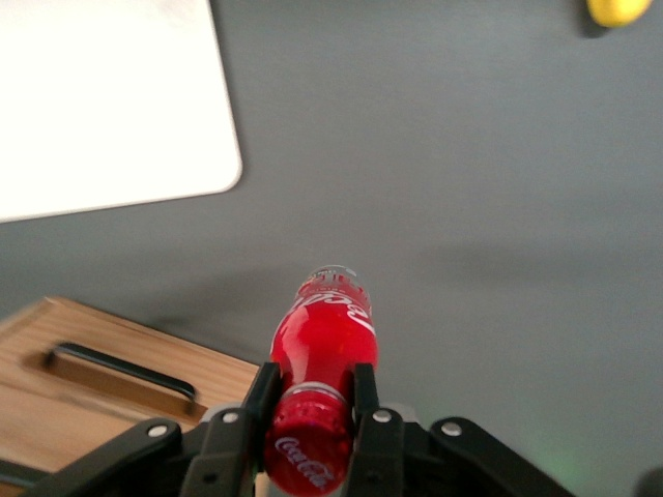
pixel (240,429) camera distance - 106 mm
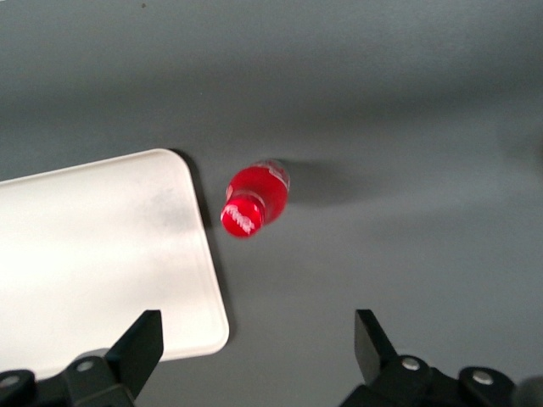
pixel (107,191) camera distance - 392 mm
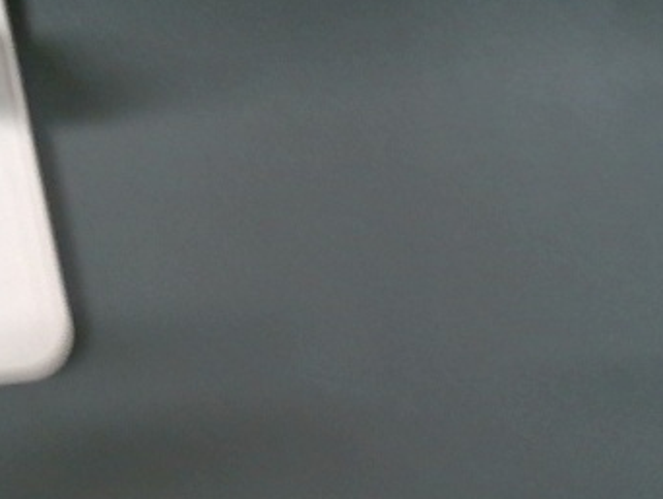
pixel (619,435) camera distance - 494 mm
